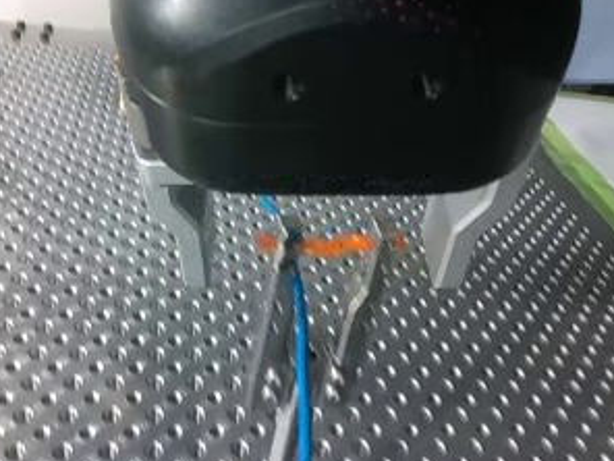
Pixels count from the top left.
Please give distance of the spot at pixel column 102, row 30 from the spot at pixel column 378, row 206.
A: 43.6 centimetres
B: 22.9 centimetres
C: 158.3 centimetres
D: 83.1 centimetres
A
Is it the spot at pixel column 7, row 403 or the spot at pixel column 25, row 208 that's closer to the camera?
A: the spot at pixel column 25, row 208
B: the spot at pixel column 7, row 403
B
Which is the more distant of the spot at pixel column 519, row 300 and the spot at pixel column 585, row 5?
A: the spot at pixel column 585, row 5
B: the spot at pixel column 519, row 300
A
